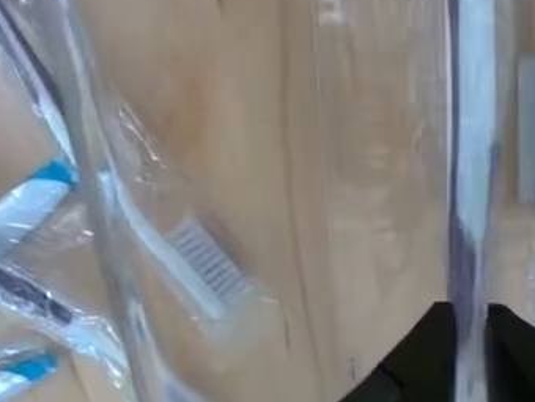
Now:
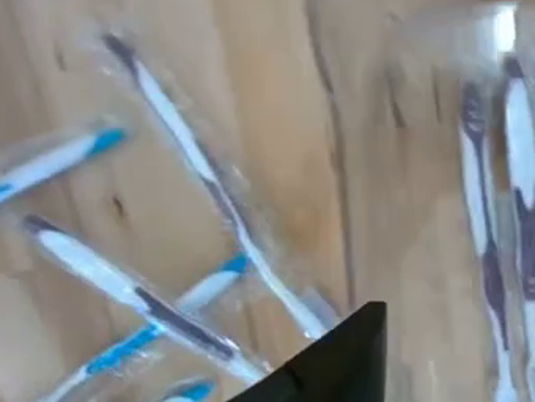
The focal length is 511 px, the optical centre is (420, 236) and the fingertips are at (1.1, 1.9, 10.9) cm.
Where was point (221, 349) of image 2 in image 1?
[54, 308]
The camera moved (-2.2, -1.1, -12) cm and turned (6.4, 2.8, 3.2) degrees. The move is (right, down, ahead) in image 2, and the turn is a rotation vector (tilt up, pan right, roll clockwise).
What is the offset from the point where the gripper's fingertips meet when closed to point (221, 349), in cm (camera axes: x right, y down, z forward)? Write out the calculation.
Same point in image 1: (54, 308)
Lens distortion: small
Corrected for the turn = (54, 308) rotated by (-6.4, -2.8, -3.2) degrees = (11, 394)
Disparity in x = 11 - 221 = -210 px
Pixels from centre = 11 - 420 = -409 px
Depth = (focal length * move right - pixels from centre * move ahead) / disparity = (511 * (-2.2) - (-409) * (-12)) / (-210) = (-1124.2 - 4908) / (-210) = -6032.2 / (-210) = 28.7 cm
Right of the camera = (x - centre x) * depth / focal length = (221 - 420) * 28.7 / 511 = -11.2 cm
Down from the camera = (y - centre y) * depth / focal length = (349 - 236) * 28.7 / 511 = 6.3 cm
From the fingertips = (right, down, depth) - fingertips = (-11.2, 6.3, 28.7) - (1.1, 1.9, 10.9) = (-12.3, 4.4, 17.8) cm
Between the fingers? no
